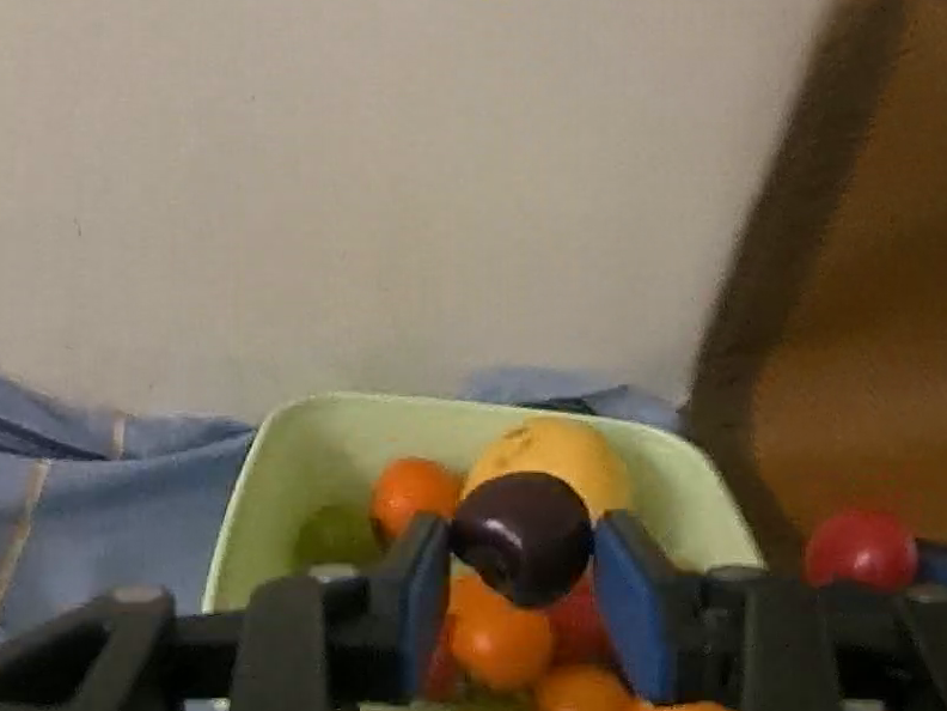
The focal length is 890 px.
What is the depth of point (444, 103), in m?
0.33
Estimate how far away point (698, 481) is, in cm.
34.2
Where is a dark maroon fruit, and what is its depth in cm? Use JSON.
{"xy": [523, 532], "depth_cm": 15.2}
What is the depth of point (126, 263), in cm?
31.9
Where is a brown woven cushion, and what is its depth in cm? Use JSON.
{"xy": [921, 327], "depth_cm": 44.5}
